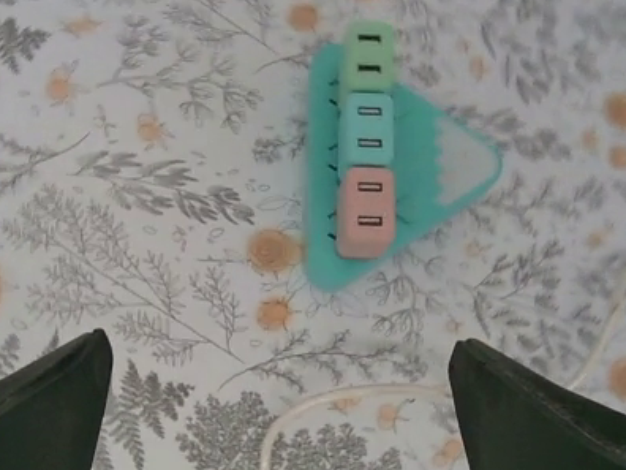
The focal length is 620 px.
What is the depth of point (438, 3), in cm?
44.7
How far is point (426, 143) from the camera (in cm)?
37.3
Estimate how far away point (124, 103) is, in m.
0.381
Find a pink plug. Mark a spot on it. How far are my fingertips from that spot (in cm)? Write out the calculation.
Where the fingertips would meet: pixel (278, 350), depth ≈ 14.9 cm
Pink plug: pixel (365, 212), depth ≈ 31.7 cm
Ahead = object depth - fingertip depth = 31.7 - 14.9 = 16.8 cm
Right of the fingertips ≈ 4.2 cm
Down from the fingertips ≈ -4.8 cm
Distance = √(ahead² + right² + down²) = √(16.8² + 4.2² + (-4.8)²) = 18.0 cm
